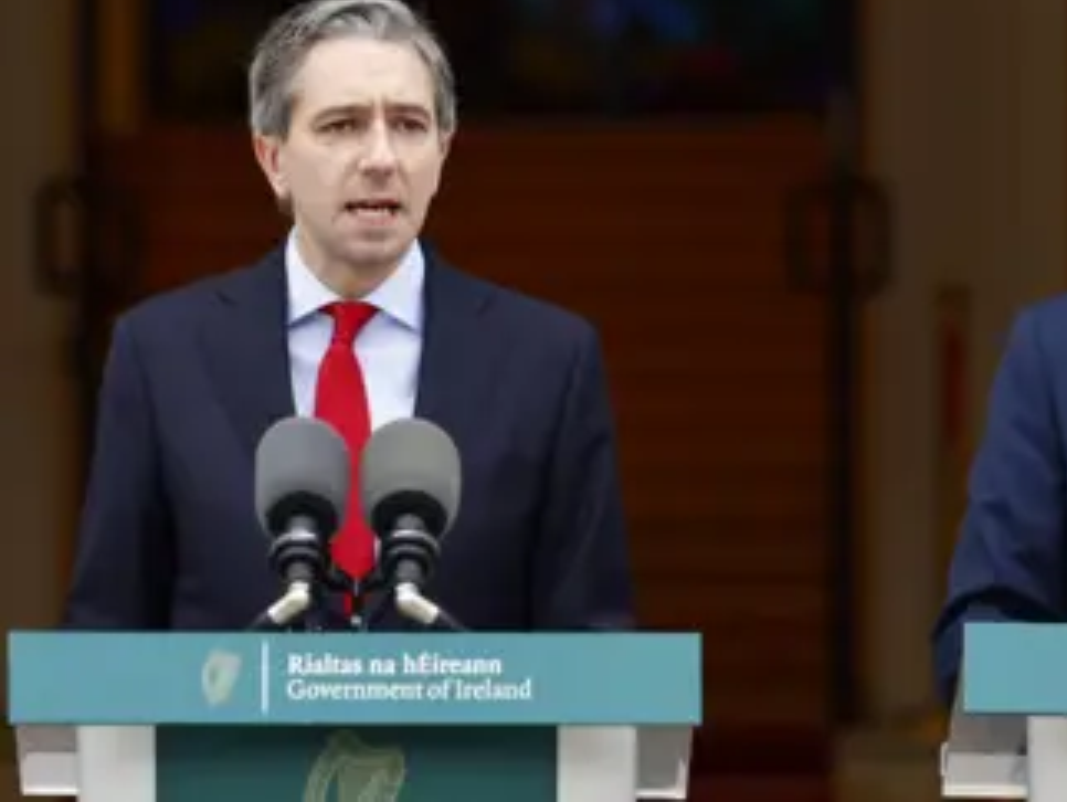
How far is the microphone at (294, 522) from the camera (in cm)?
932.0
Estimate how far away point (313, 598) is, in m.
9.17
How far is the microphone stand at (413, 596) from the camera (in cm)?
925.8
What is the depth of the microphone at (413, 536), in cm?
939.8
